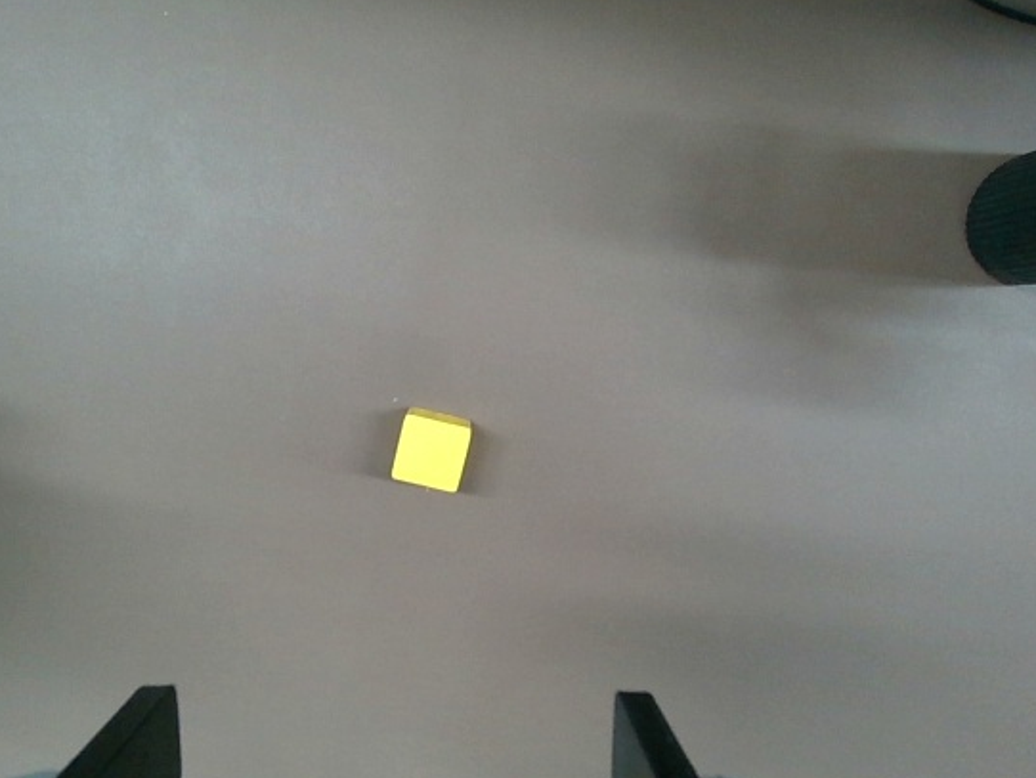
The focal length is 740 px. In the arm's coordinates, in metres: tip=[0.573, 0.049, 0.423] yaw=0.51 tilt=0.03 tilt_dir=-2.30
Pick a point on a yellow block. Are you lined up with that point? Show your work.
Yellow block: pixel (432, 448)
Where the gripper would land: (446, 458)
Gap right in the image ≈ -0.011 m
Gap up in the image ≈ 0.007 m
Image right, in the arm's axes = (cos(yaw), sin(yaw)) = (cos(0.51), sin(0.51)) = (0.873, 0.488)
Image up, in the arm's axes = (-sin(yaw), cos(yaw)) = (-0.488, 0.873)
Move = gap right * image right + gap up * image up = -0.011 * (0.873, 0.488) + 0.007 * (-0.488, 0.873) = (-0.013, 0.001) m
Goal = tip + move = (0.573, 0.049) + (-0.013, 0.001) = (0.560, 0.050) m
Distance to move = sqrt((-0.013)^2 + 0.001^2) = 0.013 m
Lined up (within 0.02 m)? 0.013 < 0.02, so yes
